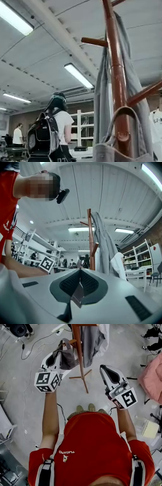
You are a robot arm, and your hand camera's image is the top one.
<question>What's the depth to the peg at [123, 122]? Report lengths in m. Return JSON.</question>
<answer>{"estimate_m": 0.20}</answer>
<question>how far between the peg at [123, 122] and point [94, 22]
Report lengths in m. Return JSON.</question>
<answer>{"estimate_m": 2.03}</answer>
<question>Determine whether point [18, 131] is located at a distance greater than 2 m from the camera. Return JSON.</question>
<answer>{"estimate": true}</answer>
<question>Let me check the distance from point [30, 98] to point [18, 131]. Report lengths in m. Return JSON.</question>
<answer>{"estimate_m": 1.62}</answer>
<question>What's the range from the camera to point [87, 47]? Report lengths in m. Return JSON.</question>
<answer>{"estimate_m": 2.43}</answer>
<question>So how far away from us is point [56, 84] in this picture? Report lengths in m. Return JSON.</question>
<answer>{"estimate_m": 3.95}</answer>
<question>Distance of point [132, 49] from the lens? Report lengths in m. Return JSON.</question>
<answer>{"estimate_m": 2.34}</answer>
